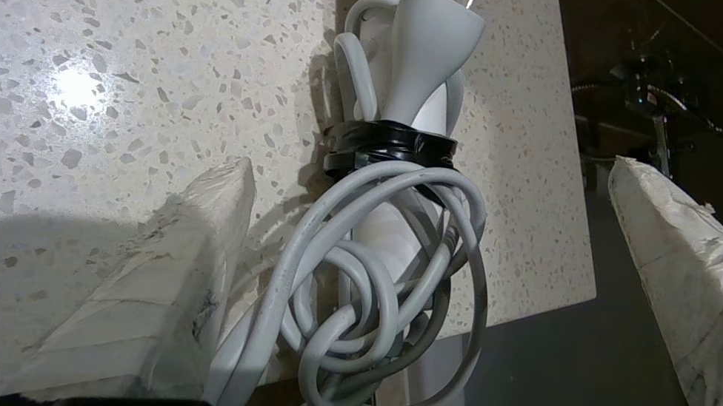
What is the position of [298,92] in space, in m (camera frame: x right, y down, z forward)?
(-0.024, -0.043, 0.185)

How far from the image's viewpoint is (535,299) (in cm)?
25.6

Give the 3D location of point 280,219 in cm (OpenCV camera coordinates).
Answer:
(-2.9, 0.6, 17.4)

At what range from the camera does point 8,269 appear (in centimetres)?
12.7

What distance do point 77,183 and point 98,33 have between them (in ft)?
0.151

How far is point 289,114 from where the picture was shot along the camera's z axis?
182 mm

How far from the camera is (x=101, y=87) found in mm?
145

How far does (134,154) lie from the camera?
0.487 ft

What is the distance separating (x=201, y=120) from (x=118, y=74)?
0.088 ft

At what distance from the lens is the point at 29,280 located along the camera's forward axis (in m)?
0.130

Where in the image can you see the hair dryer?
(401, 117)

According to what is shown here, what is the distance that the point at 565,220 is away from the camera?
0.284 meters

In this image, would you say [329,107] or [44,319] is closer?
[44,319]

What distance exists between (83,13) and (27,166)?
4.9 centimetres

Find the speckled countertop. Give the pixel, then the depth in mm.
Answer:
[105, 44], 148 mm

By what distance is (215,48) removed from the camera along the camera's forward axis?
6.60 inches

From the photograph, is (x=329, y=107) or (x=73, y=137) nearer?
(x=73, y=137)

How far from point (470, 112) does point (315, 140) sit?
9.4 centimetres

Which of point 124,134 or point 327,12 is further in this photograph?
point 327,12
